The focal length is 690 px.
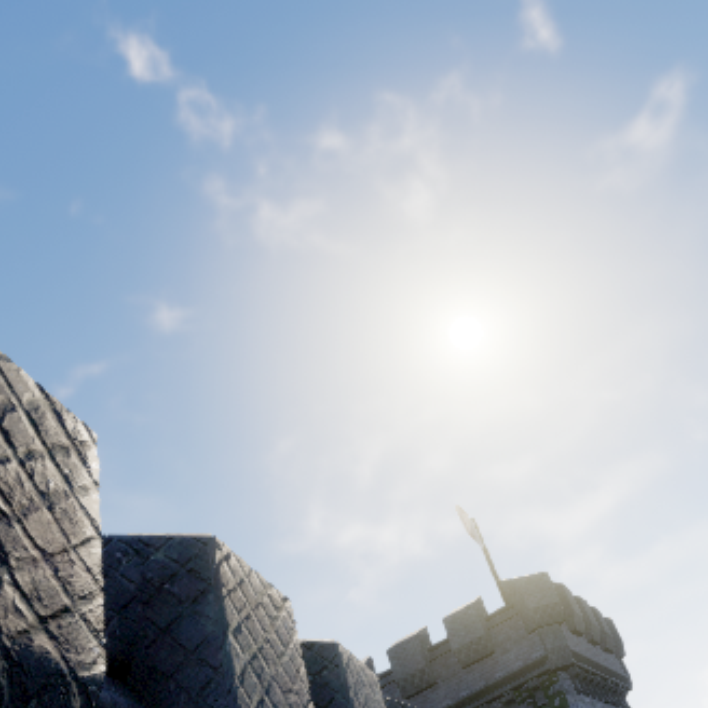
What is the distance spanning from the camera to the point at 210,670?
12.8 ft

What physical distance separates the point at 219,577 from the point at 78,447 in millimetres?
1412

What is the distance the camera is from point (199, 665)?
395 centimetres

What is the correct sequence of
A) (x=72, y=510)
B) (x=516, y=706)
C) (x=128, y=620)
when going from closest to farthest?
(x=72, y=510) → (x=128, y=620) → (x=516, y=706)

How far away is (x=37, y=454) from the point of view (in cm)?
293

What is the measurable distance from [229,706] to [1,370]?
210 cm

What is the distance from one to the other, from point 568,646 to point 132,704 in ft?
77.0

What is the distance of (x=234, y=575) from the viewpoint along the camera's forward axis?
4481 mm

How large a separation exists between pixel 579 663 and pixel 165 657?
80.3 ft

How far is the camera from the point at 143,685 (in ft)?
13.1

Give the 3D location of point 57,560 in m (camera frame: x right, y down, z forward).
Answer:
(-1.07, 0.76, 2.77)

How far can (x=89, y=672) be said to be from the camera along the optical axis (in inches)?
106

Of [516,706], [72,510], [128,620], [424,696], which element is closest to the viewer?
[72,510]

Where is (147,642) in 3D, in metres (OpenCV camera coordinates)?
(-1.11, 1.62, 4.13)

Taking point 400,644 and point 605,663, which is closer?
point 400,644

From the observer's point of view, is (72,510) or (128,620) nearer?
(72,510)

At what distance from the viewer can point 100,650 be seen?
279 centimetres

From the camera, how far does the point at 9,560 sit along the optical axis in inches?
98.8

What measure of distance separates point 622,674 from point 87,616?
1304 inches

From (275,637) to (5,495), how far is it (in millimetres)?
2632

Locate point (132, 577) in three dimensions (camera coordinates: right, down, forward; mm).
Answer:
(-1275, 1340, 4407)

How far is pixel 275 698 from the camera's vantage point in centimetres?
431

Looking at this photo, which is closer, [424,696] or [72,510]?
[72,510]
